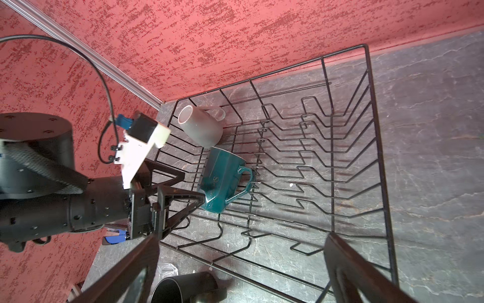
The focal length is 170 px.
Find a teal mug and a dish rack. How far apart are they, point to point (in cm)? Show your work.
Teal mug: at (224, 168), depth: about 33.4 cm
Dish rack: at (301, 127), depth: about 37.6 cm
Offset in the image plane: about 18.5 cm
Depth offset = 37.6 - 33.4 = 4.2 cm
Distance = sqrt(offset in the image plane^2 + depth offset^2) = sqrt(18.5^2 + 4.2^2) = 19.0 cm
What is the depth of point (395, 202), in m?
0.256
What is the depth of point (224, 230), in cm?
38.6
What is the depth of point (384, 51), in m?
0.352
